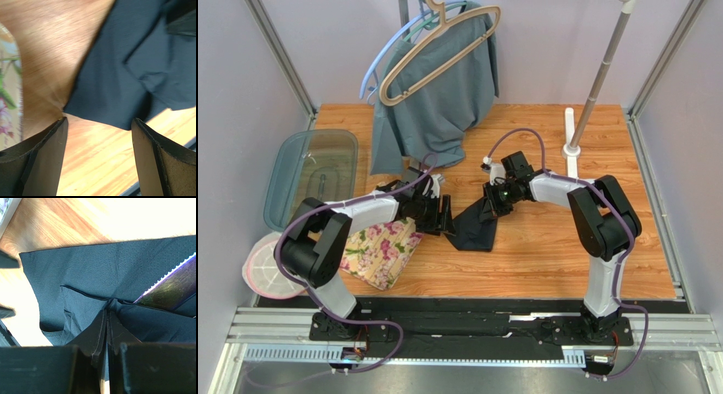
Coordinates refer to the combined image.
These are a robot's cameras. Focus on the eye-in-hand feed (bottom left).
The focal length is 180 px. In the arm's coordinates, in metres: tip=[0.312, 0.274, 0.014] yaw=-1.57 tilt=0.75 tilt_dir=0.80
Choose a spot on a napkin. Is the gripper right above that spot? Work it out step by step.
Napkin: pixel (109, 304)
Where the gripper would land: (106, 315)
Offset right in the image ≈ 0.003 m
Offset up in the image ≈ 0.011 m
Image right, in the arm's axes = (cos(yaw), sin(yaw)) = (cos(-1.57), sin(-1.57)) = (0.001, -1.000)
Image up, in the arm's axes = (-sin(yaw), cos(yaw)) = (1.000, 0.001)
Move = offset right × image right + offset up × image up = 0.003 × (0.001, -1.000) + 0.011 × (1.000, 0.001) = (0.011, -0.003) m
Goal = tip + move = (0.312, 0.274) + (0.011, -0.003) = (0.323, 0.271) m
Length of the move = √(0.011² + (-0.003)²) = 0.011 m
Lined up (within 0.02 m)? 0.011 < 0.02, so yes
